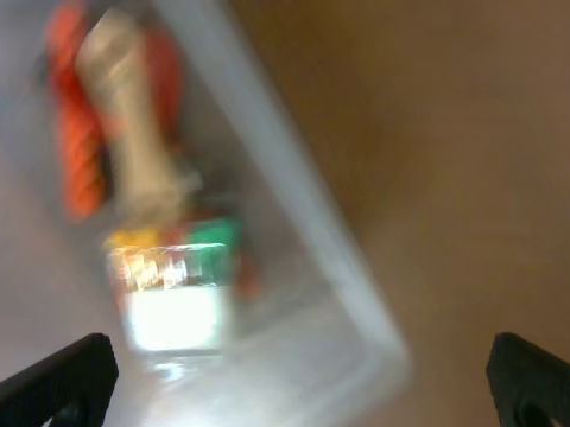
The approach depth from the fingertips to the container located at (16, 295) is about 6.1 inches.
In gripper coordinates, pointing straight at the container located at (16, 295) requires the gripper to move down.
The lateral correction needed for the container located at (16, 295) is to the left.
